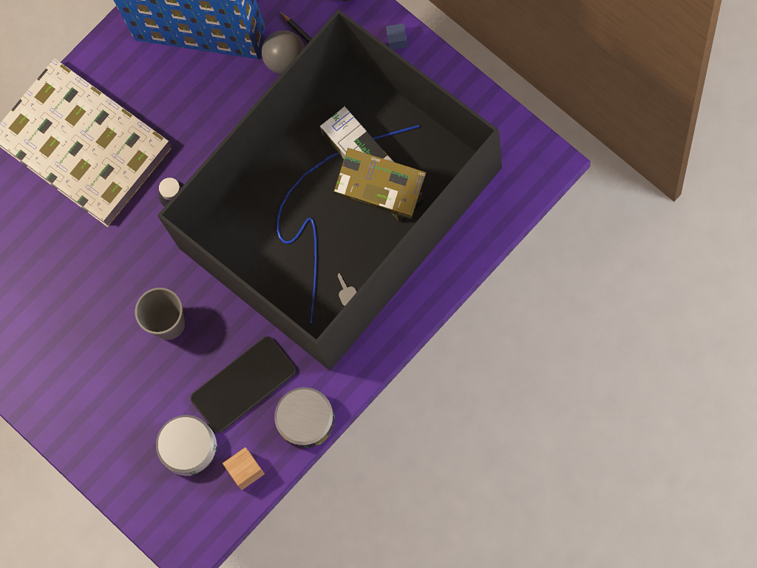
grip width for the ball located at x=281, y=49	0.06 m
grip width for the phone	0.07 m
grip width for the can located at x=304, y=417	0.08 m
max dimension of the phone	0.15 m
